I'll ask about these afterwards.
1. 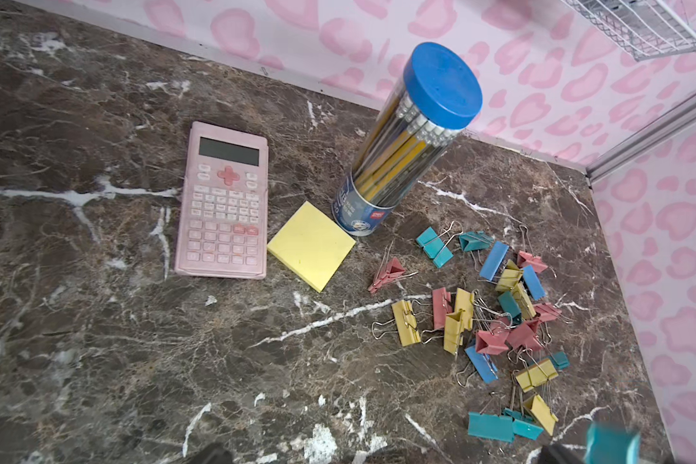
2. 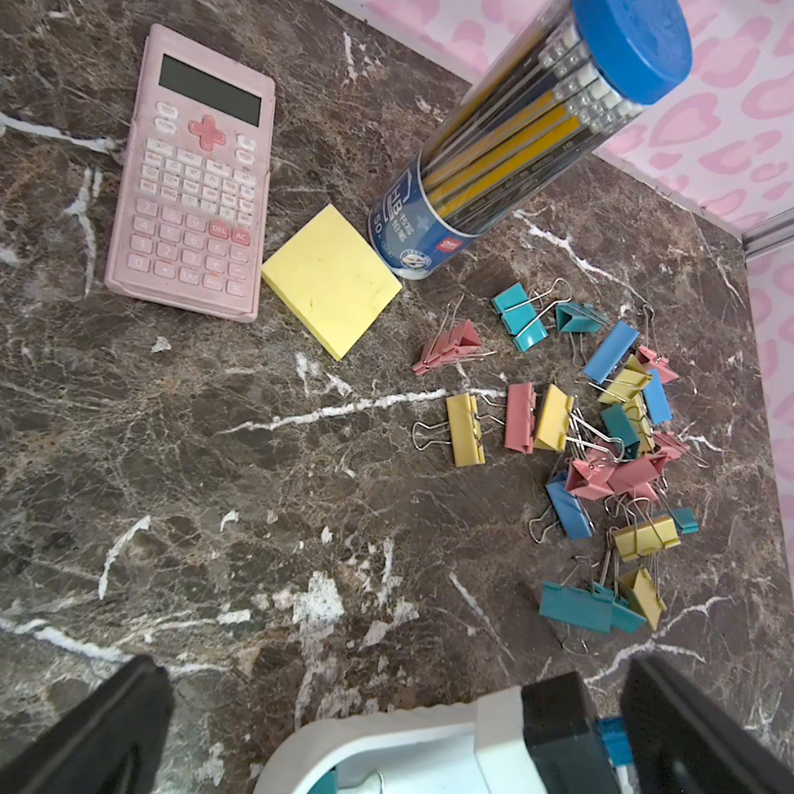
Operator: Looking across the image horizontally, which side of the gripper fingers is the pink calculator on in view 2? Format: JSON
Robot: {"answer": "left"}
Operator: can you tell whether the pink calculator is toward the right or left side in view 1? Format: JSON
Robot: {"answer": "left"}
